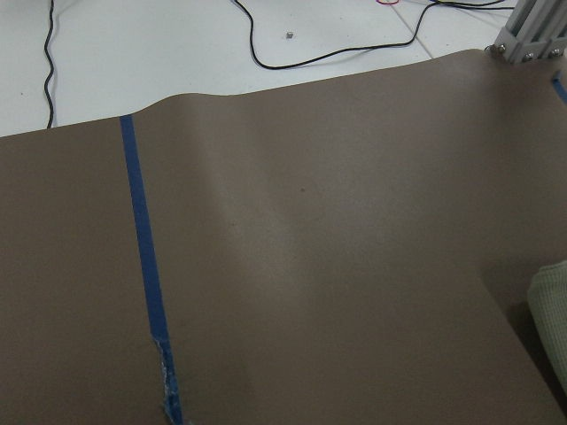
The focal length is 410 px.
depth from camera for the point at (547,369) ~25.3 cm
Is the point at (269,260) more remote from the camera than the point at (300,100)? no
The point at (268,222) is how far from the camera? ~30.1 cm
